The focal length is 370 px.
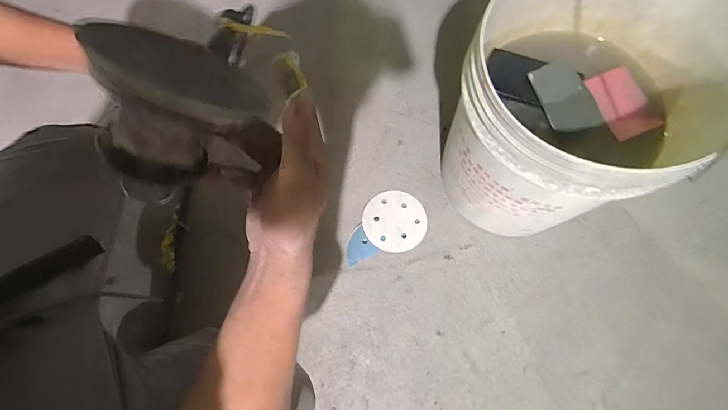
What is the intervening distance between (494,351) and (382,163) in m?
0.395

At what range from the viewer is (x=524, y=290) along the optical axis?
65.8 cm

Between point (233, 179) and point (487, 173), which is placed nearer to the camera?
point (233, 179)

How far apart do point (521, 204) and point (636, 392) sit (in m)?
0.404

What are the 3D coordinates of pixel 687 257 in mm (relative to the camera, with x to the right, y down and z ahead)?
(575, 94, 655)

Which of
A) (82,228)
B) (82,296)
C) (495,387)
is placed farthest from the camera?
(495,387)

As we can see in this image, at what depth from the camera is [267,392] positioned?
274mm

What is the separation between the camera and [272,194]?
0.257 meters

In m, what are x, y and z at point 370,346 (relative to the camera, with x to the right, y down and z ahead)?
(0.011, 0.246, 0.640)

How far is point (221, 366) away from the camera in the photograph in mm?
276

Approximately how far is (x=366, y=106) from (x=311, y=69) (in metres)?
0.141

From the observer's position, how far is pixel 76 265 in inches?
16.66

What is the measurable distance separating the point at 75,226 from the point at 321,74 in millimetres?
514

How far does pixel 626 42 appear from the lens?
20.73 inches

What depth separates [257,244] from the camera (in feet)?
0.965

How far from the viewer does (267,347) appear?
27.3cm

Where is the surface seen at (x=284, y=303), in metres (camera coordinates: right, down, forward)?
(-0.059, 0.073, 0.276)

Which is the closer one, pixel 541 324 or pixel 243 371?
pixel 243 371

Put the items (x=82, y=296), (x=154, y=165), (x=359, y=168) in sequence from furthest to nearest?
1. (x=359, y=168)
2. (x=82, y=296)
3. (x=154, y=165)

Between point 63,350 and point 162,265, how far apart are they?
0.302 meters

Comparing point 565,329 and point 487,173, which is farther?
point 565,329

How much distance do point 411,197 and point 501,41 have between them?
30.4cm

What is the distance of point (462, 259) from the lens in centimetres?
67.4
